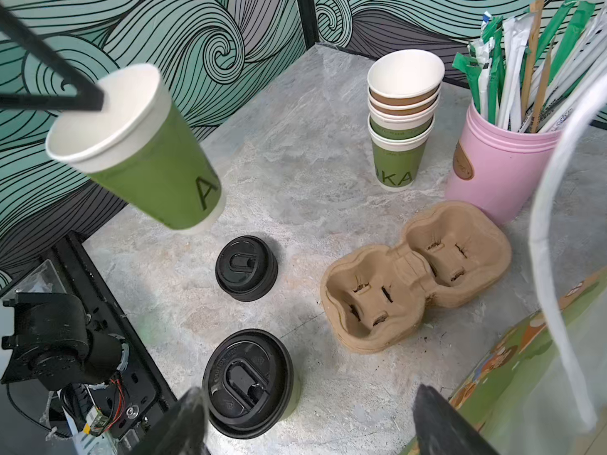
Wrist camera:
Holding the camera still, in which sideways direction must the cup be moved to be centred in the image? Right
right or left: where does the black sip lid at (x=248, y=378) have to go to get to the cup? Left
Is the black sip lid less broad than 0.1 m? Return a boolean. True
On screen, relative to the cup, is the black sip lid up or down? Down
